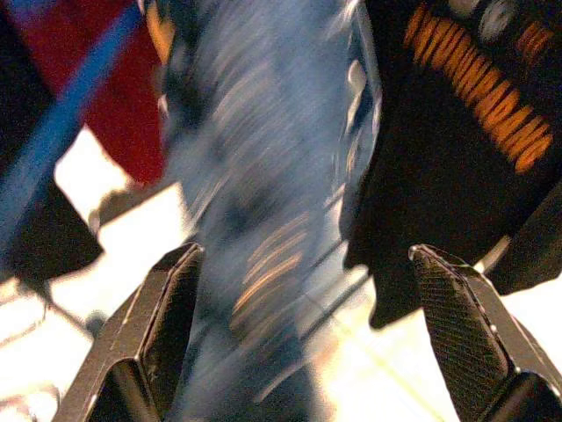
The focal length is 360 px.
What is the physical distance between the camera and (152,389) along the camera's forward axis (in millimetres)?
70

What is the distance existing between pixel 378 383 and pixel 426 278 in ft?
2.569

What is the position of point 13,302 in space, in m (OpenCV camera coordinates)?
(-0.672, 0.231, 0.883)

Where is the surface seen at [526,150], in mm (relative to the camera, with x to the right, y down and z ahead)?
(251, -61, 368)

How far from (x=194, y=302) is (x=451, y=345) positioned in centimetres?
6.7

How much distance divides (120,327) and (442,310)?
0.077m

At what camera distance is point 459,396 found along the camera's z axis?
83 millimetres

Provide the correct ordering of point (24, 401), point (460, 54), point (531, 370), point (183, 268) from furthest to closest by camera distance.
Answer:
point (24, 401) > point (460, 54) > point (183, 268) > point (531, 370)

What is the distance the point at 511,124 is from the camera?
37.2 cm

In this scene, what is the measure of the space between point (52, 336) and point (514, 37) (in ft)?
3.381

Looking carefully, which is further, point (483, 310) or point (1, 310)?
point (1, 310)

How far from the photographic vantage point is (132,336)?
0.230 ft

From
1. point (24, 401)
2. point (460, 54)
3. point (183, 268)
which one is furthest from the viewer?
point (24, 401)

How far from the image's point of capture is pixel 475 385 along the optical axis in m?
0.076

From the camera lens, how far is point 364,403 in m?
0.758

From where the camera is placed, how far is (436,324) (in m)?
0.096

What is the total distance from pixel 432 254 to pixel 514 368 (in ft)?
0.129

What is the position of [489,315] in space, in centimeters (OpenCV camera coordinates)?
(4.4, 2.2, 7.5)

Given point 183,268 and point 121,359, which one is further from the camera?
point 183,268

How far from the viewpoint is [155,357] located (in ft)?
0.235

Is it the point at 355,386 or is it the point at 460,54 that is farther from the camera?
the point at 355,386

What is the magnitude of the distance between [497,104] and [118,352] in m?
0.426

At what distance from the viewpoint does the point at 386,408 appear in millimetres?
752
